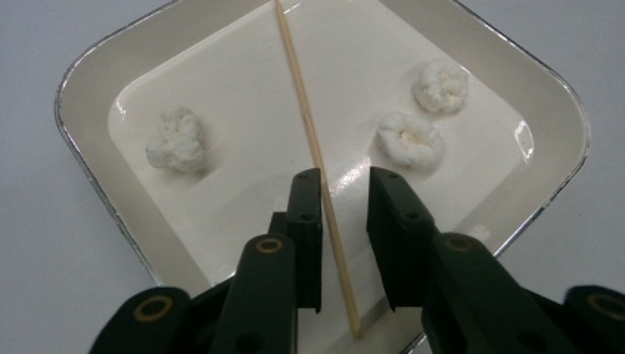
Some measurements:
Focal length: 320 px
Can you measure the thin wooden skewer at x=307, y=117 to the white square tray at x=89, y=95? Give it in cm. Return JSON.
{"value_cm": 8.4}

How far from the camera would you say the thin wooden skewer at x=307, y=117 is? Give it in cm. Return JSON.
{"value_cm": 12.8}

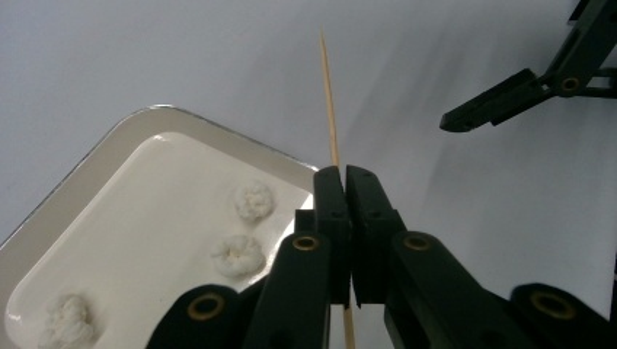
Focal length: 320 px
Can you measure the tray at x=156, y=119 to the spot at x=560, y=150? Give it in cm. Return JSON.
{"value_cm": 24.7}

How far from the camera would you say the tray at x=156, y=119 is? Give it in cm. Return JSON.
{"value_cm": 19.4}

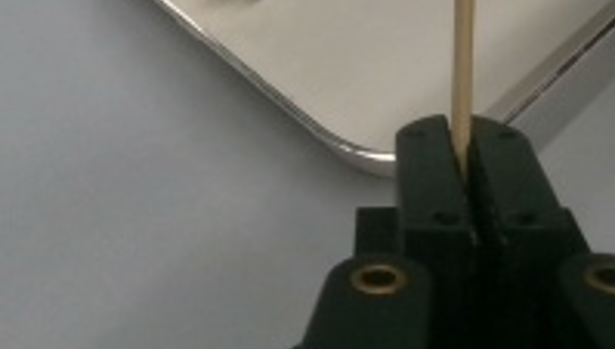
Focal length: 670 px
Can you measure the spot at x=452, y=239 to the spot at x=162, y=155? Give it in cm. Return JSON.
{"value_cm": 10.7}

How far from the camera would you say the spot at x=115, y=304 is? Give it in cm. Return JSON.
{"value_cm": 14.8}

